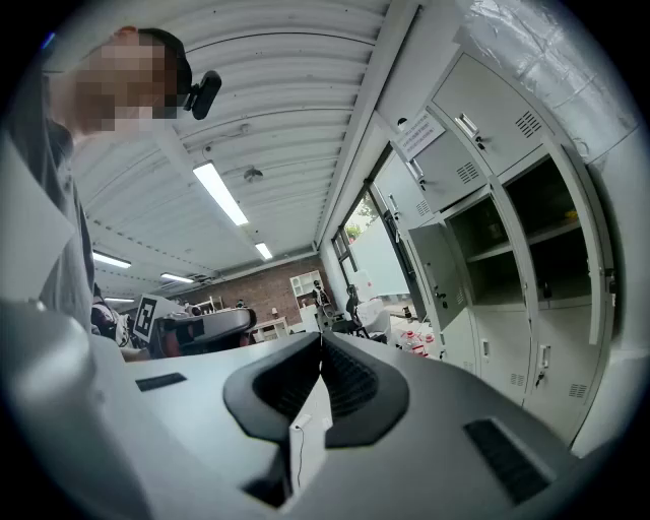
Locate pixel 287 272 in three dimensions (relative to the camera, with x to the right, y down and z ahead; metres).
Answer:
(-1.223, 0.562, 5.095)

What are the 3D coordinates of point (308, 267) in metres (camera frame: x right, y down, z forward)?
(-0.543, 0.396, 5.251)

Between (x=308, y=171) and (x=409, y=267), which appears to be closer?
(x=409, y=267)

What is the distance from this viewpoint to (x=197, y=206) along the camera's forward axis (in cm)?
184.7

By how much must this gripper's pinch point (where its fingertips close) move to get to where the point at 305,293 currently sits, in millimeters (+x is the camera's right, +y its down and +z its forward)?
(-612, 1168, 4847)

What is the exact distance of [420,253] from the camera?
1.739ft

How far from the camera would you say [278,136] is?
4.603ft

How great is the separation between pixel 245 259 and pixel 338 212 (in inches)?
131.80

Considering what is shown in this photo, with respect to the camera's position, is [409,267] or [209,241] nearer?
[409,267]

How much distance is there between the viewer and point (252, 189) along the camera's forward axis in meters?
2.038

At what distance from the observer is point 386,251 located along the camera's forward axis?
2.361m

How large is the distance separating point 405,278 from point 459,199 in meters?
1.590

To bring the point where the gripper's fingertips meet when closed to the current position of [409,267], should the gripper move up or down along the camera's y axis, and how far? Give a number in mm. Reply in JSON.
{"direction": "down", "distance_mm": 97}

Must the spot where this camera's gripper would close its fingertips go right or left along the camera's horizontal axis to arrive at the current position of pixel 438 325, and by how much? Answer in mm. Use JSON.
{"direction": "right", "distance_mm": 448}

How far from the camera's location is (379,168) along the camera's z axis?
1.881 meters

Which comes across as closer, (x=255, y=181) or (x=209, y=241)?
(x=255, y=181)

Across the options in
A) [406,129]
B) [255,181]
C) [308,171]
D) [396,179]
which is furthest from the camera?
[308,171]

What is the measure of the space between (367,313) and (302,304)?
3280 mm

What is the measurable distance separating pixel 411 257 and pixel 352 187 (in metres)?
1.844

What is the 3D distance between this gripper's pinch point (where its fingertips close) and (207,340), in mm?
152

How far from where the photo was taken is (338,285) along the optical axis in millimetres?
4495

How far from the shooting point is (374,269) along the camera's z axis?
2.895 m

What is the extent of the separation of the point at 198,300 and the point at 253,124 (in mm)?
5654

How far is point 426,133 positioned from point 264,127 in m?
1.512

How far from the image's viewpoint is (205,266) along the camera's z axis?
3.954 meters

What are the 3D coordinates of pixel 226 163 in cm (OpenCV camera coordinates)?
(-113.4, -109.2, 145.1)

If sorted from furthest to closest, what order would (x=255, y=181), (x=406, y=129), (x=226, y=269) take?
(x=226, y=269)
(x=255, y=181)
(x=406, y=129)
